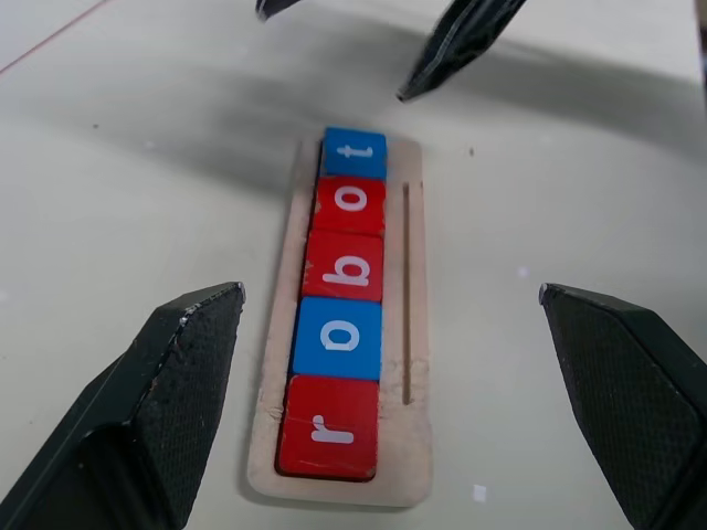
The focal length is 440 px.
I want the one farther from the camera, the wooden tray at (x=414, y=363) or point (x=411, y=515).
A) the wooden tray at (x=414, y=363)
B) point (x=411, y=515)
A
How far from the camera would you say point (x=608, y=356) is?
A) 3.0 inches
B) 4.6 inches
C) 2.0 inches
A
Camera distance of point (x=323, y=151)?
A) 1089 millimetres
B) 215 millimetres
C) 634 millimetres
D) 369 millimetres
B
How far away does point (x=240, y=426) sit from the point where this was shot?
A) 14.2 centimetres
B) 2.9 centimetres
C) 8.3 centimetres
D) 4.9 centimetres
A
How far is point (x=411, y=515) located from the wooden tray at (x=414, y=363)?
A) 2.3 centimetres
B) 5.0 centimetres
B
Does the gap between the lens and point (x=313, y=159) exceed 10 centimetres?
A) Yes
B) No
A
